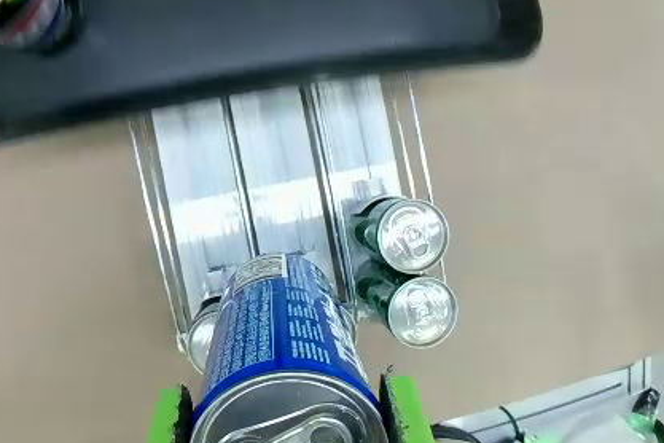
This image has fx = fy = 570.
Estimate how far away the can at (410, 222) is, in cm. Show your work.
Physical size: about 5.2 cm
Endpoints: (381, 259), (426, 203)
Size in pixels = sqrt((426 - 381)^2 + (259 - 203)^2) = 72 px
Distance from the camera = focal length * physical size / size in pixels = 570 * 5.2 / 72 = 41.2 cm
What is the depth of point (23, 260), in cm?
53.4
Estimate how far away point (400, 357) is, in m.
0.55
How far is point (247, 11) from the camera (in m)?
0.48
